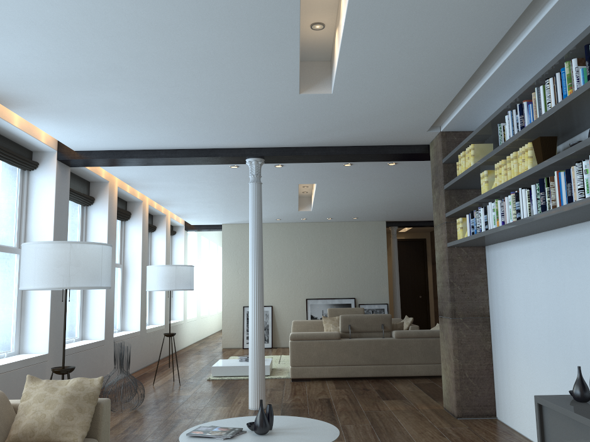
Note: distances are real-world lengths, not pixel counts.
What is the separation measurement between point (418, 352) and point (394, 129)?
382cm

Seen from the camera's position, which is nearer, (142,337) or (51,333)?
(51,333)

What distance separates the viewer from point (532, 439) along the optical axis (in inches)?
188

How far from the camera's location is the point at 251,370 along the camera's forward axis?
6365mm

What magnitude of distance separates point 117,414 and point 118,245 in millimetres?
4249

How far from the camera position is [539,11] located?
11.6ft

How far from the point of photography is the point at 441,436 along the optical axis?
16.4 feet

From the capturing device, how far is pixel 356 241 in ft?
44.7

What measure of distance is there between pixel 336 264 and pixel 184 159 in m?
7.52

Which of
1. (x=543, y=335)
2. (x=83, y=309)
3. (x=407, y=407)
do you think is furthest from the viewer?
(x=83, y=309)

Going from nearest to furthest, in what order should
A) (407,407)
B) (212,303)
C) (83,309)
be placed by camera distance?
(407,407) < (83,309) < (212,303)

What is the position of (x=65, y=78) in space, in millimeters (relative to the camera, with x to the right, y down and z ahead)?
(-1797, -1120, 4369)

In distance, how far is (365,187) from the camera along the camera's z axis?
364 inches

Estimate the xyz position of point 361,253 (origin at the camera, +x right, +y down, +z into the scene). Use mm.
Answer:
(1619, 781, 13601)

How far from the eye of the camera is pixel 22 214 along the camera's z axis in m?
6.43

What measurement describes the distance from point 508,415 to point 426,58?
3455 millimetres

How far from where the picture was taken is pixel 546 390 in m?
4.49

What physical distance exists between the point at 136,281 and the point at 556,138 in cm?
796

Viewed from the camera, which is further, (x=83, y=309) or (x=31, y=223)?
(x=83, y=309)

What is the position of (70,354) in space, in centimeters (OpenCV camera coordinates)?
(-275, 164, 689)

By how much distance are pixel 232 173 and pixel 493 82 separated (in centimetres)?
426

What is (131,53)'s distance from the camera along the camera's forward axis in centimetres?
393

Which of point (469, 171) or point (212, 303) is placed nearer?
point (469, 171)
